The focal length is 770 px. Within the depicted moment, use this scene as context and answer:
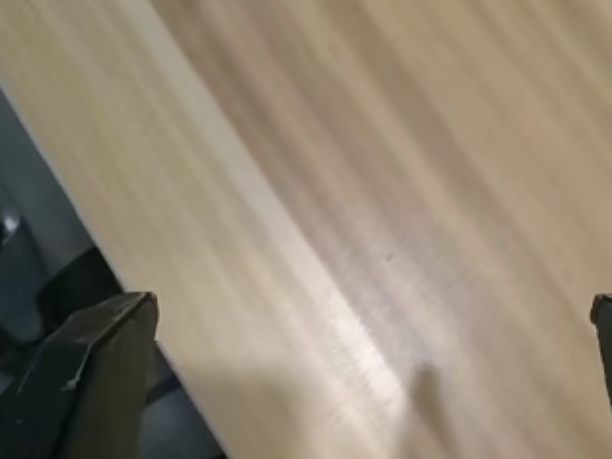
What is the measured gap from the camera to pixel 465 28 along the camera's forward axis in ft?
0.823

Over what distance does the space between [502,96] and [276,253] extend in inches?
3.43

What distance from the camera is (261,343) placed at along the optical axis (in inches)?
8.86

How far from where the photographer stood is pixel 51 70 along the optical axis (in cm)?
24.2

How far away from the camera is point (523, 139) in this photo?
0.796 feet

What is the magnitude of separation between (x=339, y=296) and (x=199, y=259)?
0.043m

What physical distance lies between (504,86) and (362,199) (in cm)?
5.9

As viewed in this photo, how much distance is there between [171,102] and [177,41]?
20 mm

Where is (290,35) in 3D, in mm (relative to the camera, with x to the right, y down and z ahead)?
(-5, -61, 248)

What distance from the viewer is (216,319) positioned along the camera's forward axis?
22.6 cm

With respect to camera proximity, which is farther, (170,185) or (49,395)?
(170,185)

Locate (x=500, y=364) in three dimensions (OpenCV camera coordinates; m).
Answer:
(0.058, 0.040, 0.226)

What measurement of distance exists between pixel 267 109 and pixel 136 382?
140mm

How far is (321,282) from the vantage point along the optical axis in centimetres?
23.0

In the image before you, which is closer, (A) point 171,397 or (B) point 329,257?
(B) point 329,257

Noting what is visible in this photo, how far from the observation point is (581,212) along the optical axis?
0.238m

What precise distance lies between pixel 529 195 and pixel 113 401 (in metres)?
0.169

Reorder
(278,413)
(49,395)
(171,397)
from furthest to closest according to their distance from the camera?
1. (171,397)
2. (278,413)
3. (49,395)

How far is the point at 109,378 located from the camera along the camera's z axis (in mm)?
103

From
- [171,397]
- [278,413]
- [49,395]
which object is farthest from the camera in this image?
[171,397]

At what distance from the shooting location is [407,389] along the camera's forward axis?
0.224 meters

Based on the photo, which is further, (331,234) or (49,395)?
(331,234)

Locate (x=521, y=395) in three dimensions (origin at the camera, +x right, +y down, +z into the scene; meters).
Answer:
(0.064, 0.049, 0.224)
